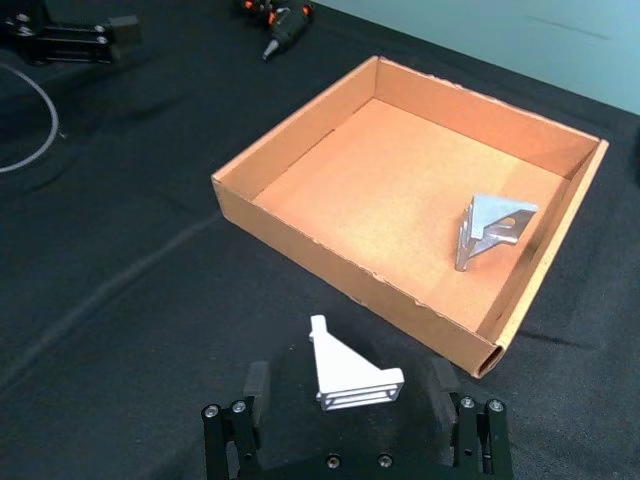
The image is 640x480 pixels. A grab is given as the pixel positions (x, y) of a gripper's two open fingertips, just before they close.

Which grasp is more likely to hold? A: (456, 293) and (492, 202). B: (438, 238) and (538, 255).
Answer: A

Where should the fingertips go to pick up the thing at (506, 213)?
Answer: [[457, 211], [493, 260]]

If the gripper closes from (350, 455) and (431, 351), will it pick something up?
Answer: No

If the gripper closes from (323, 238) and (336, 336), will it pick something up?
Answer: No

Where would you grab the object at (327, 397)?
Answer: [[333, 306], [345, 445]]

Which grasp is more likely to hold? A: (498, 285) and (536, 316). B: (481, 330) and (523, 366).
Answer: A

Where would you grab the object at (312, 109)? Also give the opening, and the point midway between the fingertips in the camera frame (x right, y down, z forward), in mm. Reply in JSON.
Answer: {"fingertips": [[534, 213], [582, 230]], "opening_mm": 32, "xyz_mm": [169, -14, 276]}

